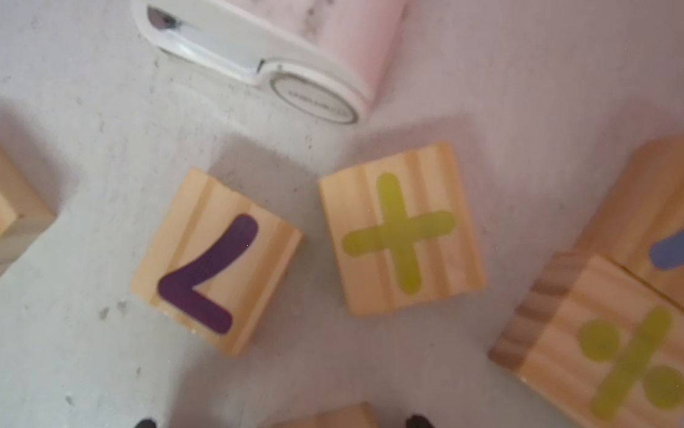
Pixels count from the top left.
<question>How far back from the lens is point (243, 114) in m? Answer in JSON.</question>
<answer>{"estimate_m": 0.103}</answer>
<question>From where this photo was taken, how far away is point (650, 176) in m? Answer in JSON.</question>
<answer>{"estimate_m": 0.097}</answer>
<question>What is the depth value of point (275, 257) in m? Answer in JSON.</question>
<answer>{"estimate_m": 0.089}</answer>
<question>I want to know how far point (201, 293) is from the camera. Use m. Answer in JSON.</question>
<answer>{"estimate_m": 0.088}</answer>
<question>Compared with point (588, 37), is point (202, 284) closer to the camera? Answer in JSON.</question>
<answer>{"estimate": true}</answer>
<question>What is the distance between point (650, 176) and point (330, 187), measured point to point in m? Answer in JSON.</question>
<answer>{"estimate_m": 0.068}</answer>
<question>Between point (588, 37) and point (201, 293), how far is it in m? Answer in JSON.</question>
<answer>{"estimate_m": 0.110}</answer>
<question>Please report the distance between the lens and point (330, 187). Use m. Answer in JSON.</question>
<answer>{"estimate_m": 0.091}</answer>
